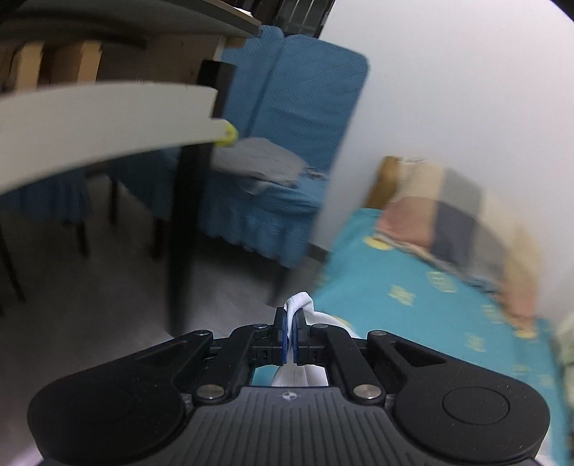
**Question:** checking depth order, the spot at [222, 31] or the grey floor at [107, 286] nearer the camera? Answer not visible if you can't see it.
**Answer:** The spot at [222, 31].

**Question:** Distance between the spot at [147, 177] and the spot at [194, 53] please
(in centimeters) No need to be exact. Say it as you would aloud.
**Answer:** Forty-nine centimetres.

